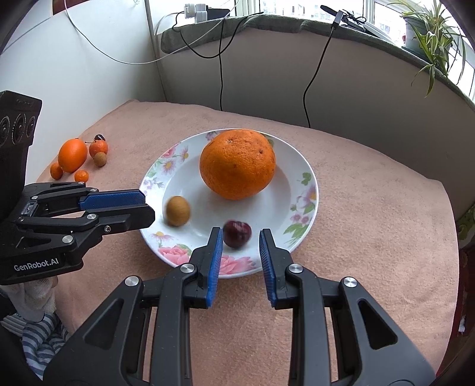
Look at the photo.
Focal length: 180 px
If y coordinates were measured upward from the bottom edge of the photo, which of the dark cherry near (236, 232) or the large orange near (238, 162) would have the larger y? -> the large orange
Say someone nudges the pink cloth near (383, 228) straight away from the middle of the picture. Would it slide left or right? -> right
